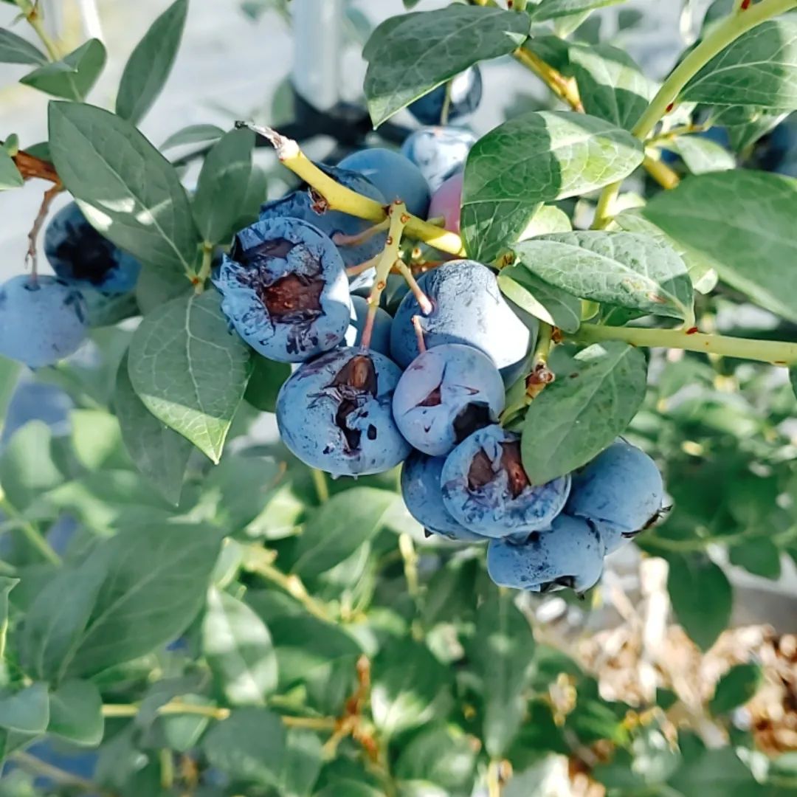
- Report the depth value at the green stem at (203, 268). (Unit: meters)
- I'd say 0.200m.
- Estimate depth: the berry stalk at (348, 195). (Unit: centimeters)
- Around 16.1cm.
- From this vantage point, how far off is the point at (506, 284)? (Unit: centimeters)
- Close to 16.6cm.
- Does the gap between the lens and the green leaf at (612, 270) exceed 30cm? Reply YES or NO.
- NO
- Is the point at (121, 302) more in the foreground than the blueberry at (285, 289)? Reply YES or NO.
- NO
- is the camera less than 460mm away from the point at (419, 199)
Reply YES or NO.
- YES
